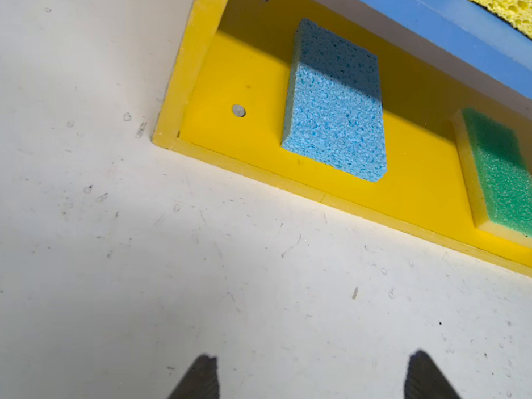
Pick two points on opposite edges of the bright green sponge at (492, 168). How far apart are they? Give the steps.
Physical size ≈ 12.1 cm
Opposite edges: (472, 108), (518, 244)
Size in the image = √((518 - 472)² + (244 - 108)²) = 144 px
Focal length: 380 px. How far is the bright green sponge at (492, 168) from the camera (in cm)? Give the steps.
Distance = focal length · physical size / size in the image = 380 · 12.1 / 144 = 31.9 cm
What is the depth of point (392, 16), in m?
0.153
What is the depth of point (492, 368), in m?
0.259
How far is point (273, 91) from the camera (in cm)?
27.6
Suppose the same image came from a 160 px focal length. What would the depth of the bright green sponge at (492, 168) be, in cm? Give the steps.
Distance = focal length · physical size / size in the image = 160 · 12.1 / 144 = 13.4 cm
